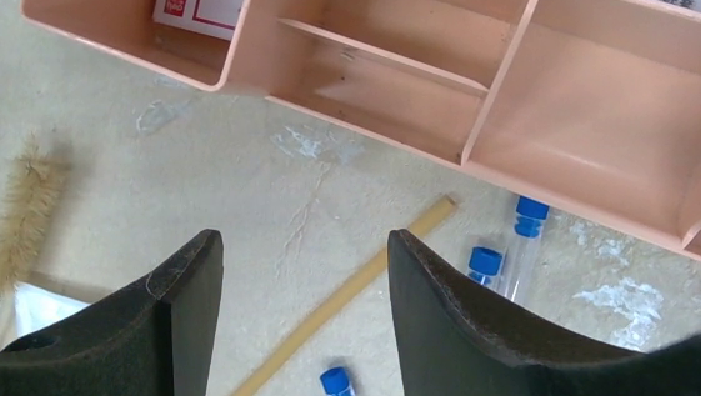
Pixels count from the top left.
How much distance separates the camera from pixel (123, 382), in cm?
6.9
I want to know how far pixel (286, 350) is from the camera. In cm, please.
27.4
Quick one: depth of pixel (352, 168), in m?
0.255
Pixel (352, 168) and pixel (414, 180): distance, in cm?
2.9
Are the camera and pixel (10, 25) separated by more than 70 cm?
No.
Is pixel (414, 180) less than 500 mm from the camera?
Yes.
